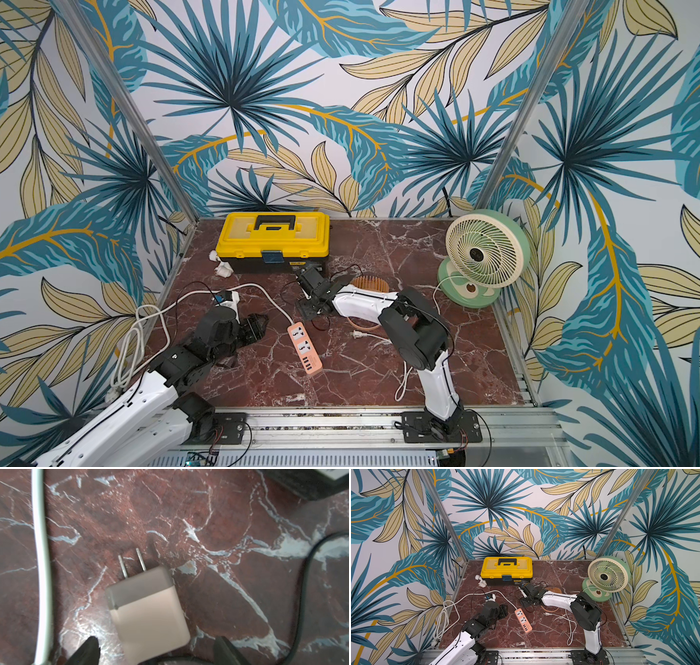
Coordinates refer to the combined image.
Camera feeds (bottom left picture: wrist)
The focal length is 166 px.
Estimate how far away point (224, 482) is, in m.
0.13
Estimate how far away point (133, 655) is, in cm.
9.7
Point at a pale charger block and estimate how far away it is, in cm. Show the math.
Pixel: (146, 609)
Endpoints: (115, 627), (180, 603)
Apparent size = √((180 − 115)² + (627 − 603)²) = 69 px
Real size ≈ 4.1 cm
Distance = focal length × real size / apparent size = 166 × 4.1 / 69 = 9.9 cm
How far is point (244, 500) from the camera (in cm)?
12.5
